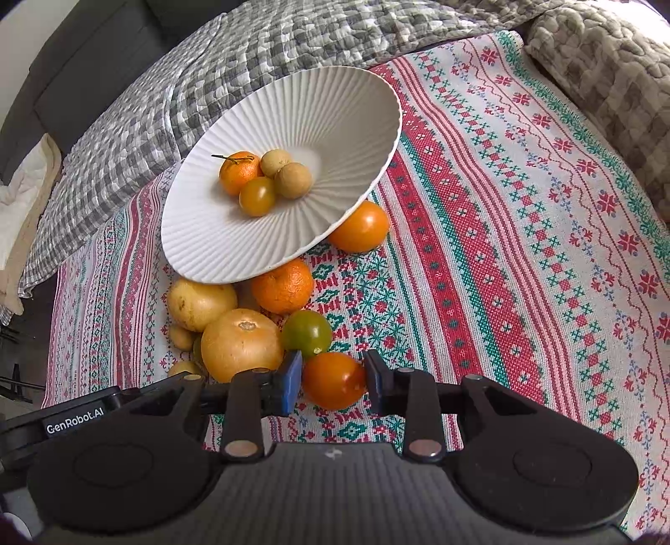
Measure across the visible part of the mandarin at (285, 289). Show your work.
True span ≈ 3.7 cm
Opposite edges: (257, 302), (312, 277)
Span in pixels = √((312 − 257)² + (302 − 277)²) = 60 px
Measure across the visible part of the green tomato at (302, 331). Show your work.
True span ≈ 2.8 cm
Opposite edges: (285, 321), (329, 347)
Span in pixels = √((329 − 285)² + (347 − 321)²) = 51 px
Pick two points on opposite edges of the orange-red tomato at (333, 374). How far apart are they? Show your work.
True span ≈ 2.9 cm
Opposite edges: (333, 352), (333, 410)
Span in pixels = 410 − 352 = 58 px
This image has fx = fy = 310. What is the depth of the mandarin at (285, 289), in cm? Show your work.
Distance from the camera = focal length × true span ÷ span in pixels = 310 × 3.7 ÷ 60 = 19.1 cm
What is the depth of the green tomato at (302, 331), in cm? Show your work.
Distance from the camera = focal length × true span ÷ span in pixels = 310 × 2.8 ÷ 51 = 17.0 cm
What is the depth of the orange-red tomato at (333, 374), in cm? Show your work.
Distance from the camera = focal length × true span ÷ span in pixels = 310 × 2.9 ÷ 58 = 15.5 cm
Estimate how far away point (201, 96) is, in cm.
29.7
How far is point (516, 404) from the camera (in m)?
0.07
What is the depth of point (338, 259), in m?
0.20
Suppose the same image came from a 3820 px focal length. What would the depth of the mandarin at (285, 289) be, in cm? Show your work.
Distance from the camera = focal length × true span ÷ span in pixels = 3820 × 3.7 ÷ 60 = 235.6 cm
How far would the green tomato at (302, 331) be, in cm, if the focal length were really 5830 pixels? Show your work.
Distance from the camera = focal length × true span ÷ span in pixels = 5830 × 2.8 ÷ 51 = 320.1 cm
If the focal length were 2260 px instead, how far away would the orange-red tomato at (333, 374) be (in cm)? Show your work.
Distance from the camera = focal length × true span ÷ span in pixels = 2260 × 2.9 ÷ 58 = 113.0 cm
